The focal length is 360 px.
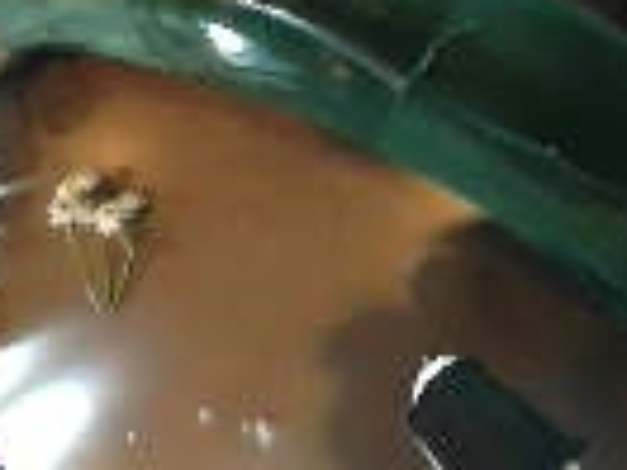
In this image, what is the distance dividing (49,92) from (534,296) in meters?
0.172

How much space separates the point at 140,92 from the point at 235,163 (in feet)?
0.134

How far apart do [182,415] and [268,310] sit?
72mm

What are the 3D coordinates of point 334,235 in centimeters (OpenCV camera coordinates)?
(0.5, 0.0, 9.2)

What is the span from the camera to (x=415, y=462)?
0.095m

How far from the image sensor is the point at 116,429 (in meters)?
0.155

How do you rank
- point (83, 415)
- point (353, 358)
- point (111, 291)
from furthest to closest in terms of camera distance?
point (83, 415) > point (111, 291) > point (353, 358)

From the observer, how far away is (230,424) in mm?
121

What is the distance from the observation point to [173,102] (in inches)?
3.96

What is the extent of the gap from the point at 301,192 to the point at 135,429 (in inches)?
5.82

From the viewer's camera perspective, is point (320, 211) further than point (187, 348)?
No

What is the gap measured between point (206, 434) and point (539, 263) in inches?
5.23

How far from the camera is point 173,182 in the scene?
10.7cm

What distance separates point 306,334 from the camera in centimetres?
10.1

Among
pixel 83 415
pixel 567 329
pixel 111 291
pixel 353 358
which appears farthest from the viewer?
pixel 83 415

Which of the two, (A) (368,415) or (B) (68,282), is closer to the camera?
(A) (368,415)

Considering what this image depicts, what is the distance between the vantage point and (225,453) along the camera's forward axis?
0.126 metres

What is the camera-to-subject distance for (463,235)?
0.081 metres

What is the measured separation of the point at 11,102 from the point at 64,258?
78 millimetres

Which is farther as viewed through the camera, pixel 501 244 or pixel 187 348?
pixel 187 348

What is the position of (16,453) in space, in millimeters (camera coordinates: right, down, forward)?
(-335, 223, 264)

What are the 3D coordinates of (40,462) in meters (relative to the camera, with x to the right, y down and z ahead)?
(-0.266, 0.205, 0.235)

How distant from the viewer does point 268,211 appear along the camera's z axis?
0.097 metres
